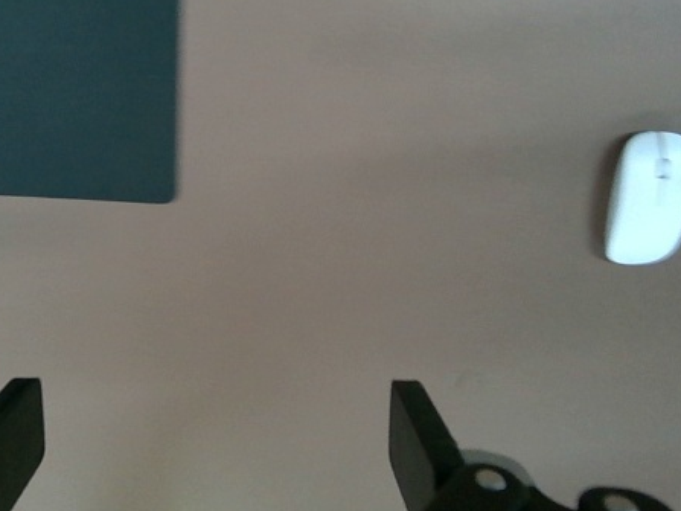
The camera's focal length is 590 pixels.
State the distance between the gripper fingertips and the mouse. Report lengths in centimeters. The gap is 44.2 centimeters.
